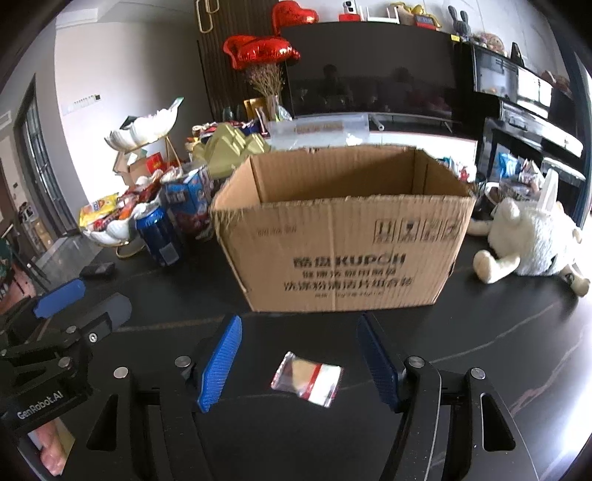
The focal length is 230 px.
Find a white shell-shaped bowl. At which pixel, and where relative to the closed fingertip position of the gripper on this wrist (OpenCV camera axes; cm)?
[111, 229], offset (-35.3, -8.2, 18.7)

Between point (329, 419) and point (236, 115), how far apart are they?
1828mm

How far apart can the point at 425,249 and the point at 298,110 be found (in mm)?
1541

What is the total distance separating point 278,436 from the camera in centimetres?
16.3

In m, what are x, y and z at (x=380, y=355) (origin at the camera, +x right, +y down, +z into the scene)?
(0.031, 0.039, 0.079)

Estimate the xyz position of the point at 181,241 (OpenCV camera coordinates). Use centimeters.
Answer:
(-23.6, -2.6, 41.4)

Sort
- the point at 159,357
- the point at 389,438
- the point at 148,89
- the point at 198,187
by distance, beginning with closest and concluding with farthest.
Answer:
the point at 389,438 < the point at 159,357 < the point at 198,187 < the point at 148,89

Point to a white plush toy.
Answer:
[533, 244]

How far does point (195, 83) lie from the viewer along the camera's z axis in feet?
8.139

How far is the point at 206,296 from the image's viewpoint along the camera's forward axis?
0.311 meters

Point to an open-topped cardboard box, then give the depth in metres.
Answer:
(343, 236), 0.183 metres

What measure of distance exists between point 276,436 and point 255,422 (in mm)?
25

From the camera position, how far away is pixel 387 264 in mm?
201

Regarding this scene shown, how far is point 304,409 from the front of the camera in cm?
18.2

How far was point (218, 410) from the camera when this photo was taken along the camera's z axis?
0.608ft

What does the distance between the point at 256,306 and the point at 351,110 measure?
1.526m

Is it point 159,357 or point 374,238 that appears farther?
point 159,357

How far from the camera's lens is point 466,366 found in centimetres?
17.7

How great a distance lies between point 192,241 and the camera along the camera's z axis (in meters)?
0.410

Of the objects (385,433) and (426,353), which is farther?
(426,353)

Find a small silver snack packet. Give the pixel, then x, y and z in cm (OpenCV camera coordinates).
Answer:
(307, 377), at (0.7, 12.0, 19.9)
